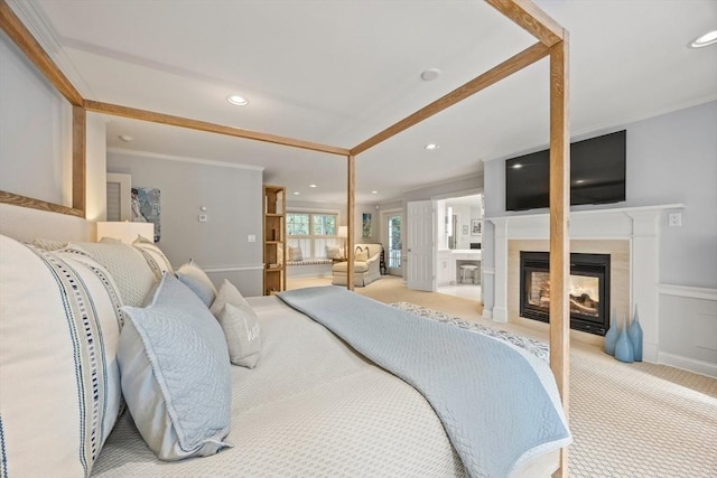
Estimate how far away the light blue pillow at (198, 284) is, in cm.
146.4
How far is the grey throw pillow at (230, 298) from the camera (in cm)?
144.2
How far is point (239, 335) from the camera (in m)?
1.185
